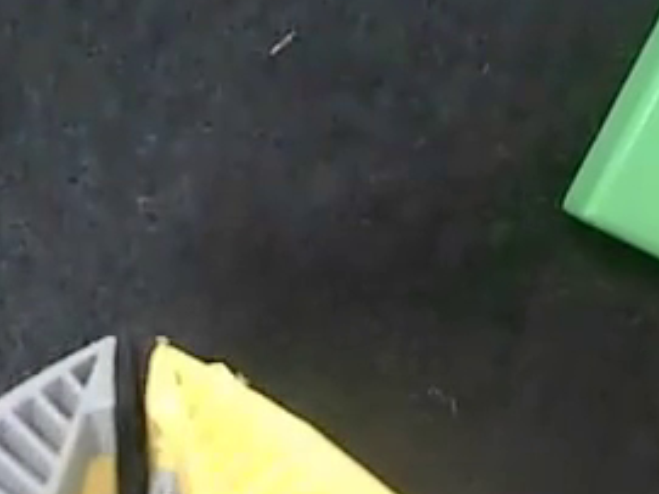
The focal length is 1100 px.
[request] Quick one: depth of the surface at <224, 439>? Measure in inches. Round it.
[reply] 4 inches
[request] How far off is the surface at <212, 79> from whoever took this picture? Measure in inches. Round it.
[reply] 6 inches
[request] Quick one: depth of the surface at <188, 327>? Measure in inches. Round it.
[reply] 6 inches
